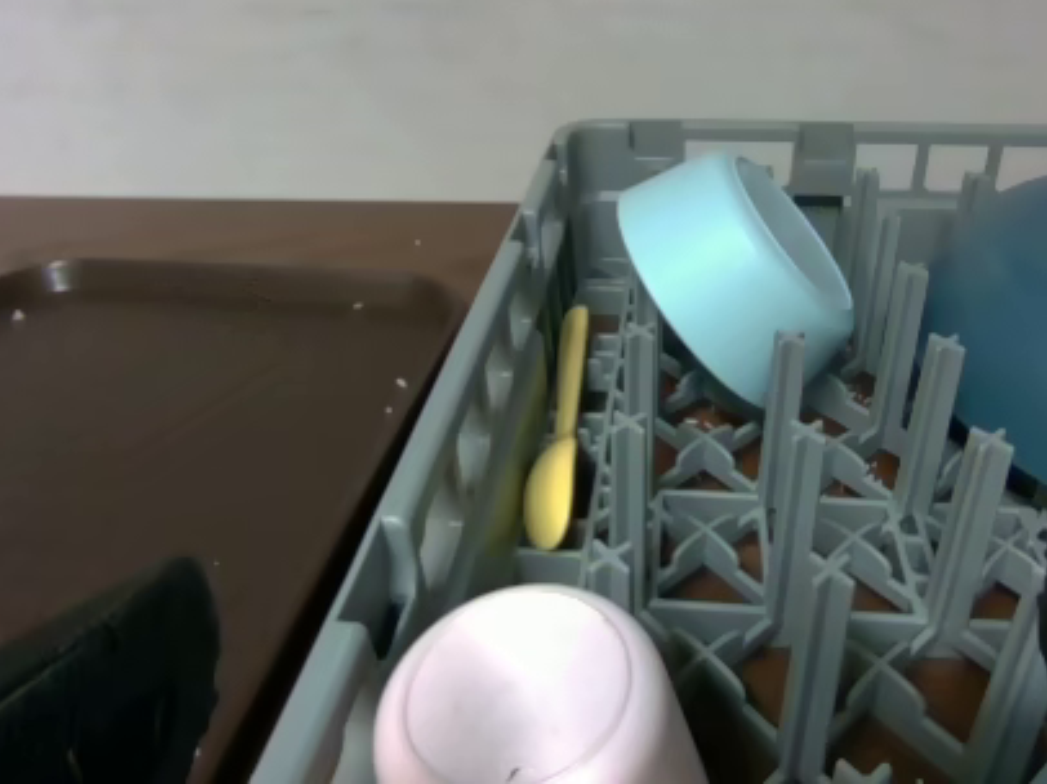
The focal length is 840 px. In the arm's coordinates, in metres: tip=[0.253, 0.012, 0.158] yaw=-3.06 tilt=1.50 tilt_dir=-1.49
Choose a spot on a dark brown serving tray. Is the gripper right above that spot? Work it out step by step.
Dark brown serving tray: pixel (130, 413)
Going straight down, the gripper lands: below the image
Gap right in the image ≈ -0.241 m
Gap up in the image ≈ 0.265 m
Image right, in the arm's axes = (cos(yaw), sin(yaw)) = (cos(-3.06), sin(-3.06)) = (-0.997, -0.082)
Image up, in the arm's axes = (-sin(yaw), cos(yaw)) = (0.082, -0.997)
Move = gap right × image right + gap up × image up = -0.241 × (-0.997, -0.082) + 0.265 × (0.082, -0.997) = (0.262, -0.244) m
Target = tip + move = (0.253, 0.012) + (0.262, -0.244) = (0.515, -0.232) m
Distance to move = √(0.262² + (-0.244)²) = 0.358 m
Lined up (within 0.02 m)? 0.358 ≥ 0.02, so no
